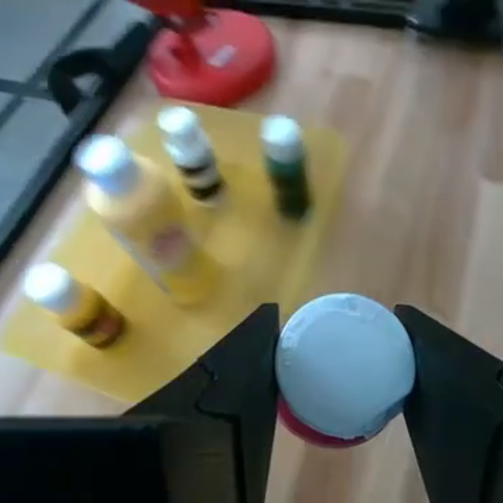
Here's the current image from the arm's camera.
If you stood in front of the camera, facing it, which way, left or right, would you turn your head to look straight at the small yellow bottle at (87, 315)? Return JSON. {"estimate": "right"}
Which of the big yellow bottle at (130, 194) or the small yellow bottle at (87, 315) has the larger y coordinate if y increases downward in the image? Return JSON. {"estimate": "the small yellow bottle"}
